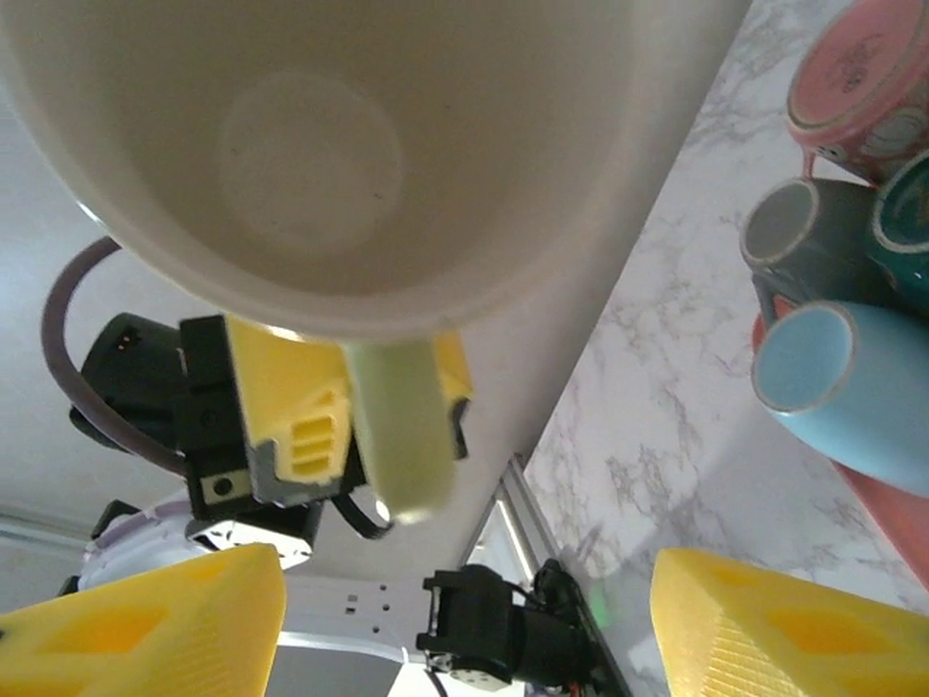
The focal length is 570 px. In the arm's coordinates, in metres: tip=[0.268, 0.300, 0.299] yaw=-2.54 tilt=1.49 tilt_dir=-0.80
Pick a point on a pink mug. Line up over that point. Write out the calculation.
Pink mug: pixel (865, 73)
Going straight down, the gripper lands: right of the picture
Error right in the picture: about 0.116 m (measured in the arm's xy plane; from this camera angle, the point appears left of the landing spot)
Error up in the picture: about 0.249 m
Picture right, in the arm's axes = (cos(yaw), sin(yaw)) = (cos(-2.54), sin(-2.54)) = (-0.824, -0.566)
Picture up, in the arm's axes = (-sin(yaw), cos(yaw)) = (0.566, -0.824)
Move = error right * picture right + error up * picture up = 0.116 * (-0.824, -0.566) + 0.249 * (0.566, -0.824) = (0.045, -0.271) m
Target = tip + move = (0.268, 0.300) + (0.045, -0.271) = (0.313, 0.029) m
Length of the move = sqrt(0.045^2 + (-0.271)^2) = 0.275 m
Lined up already (within 0.02 m)? 0.275 >= 0.02, so no
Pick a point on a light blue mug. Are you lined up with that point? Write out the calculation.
Light blue mug: pixel (826, 378)
Going straight down, the gripper lands: right of the picture
Error right in the picture: about 0.006 m (measured in the arm's xy plane; from this camera angle, the point appears left of the landing spot)
Error up in the picture: about 0.145 m
Picture right, in the arm's axes = (cos(yaw), sin(yaw)) = (cos(-2.54), sin(-2.54)) = (-0.824, -0.566)
Picture up, in the arm's axes = (-sin(yaw), cos(yaw)) = (0.566, -0.824)
Move = error right * picture right + error up * picture up = 0.006 * (-0.824, -0.566) + 0.145 * (0.566, -0.824) = (0.077, -0.123) m
Target = tip + move = (0.268, 0.300) + (0.077, -0.123) = (0.345, 0.177) m
Length of the move = sqrt(0.077^2 + (-0.123)^2) = 0.145 m
Lined up (within 0.02 m)? 0.145 >= 0.02, so no
